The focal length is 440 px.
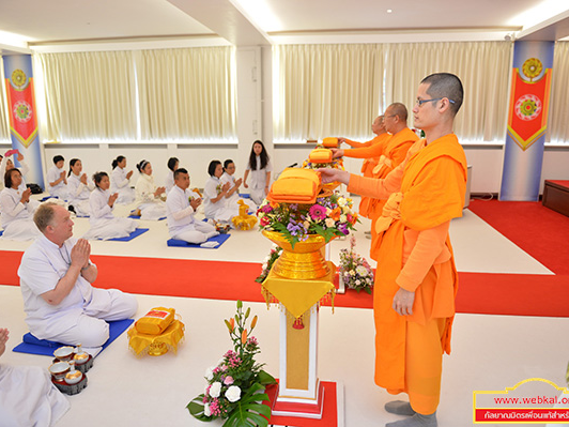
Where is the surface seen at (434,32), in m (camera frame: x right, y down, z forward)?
(3.00, -3.61, 8.90)

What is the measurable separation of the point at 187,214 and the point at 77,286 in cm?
270

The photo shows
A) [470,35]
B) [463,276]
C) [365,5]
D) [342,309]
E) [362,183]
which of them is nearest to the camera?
[362,183]

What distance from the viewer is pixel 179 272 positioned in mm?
4924

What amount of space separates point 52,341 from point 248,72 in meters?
7.10

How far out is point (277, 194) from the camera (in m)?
2.13

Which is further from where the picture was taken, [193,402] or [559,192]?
[559,192]

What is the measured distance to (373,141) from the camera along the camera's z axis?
4.94 metres

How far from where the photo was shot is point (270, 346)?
3.32 meters

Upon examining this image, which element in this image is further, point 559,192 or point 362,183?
point 559,192

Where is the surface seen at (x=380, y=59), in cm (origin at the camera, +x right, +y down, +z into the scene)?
(198, -319, 922)

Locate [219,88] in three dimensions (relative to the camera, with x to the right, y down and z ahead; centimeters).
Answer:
(-143, -277, 984)

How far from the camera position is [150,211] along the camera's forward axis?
301 inches

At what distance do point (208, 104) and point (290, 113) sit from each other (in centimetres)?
189

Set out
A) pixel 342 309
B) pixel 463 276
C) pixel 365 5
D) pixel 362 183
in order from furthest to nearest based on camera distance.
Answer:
pixel 365 5 > pixel 463 276 > pixel 342 309 > pixel 362 183

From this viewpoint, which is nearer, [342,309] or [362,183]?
[362,183]

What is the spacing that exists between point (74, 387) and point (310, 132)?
7739 millimetres

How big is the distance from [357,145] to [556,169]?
5.44 meters

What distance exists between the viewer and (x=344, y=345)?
3.35 meters

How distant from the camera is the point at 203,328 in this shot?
3612 mm

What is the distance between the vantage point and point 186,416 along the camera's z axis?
2548mm

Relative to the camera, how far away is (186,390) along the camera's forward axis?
2.80 m

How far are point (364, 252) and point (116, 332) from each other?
327cm
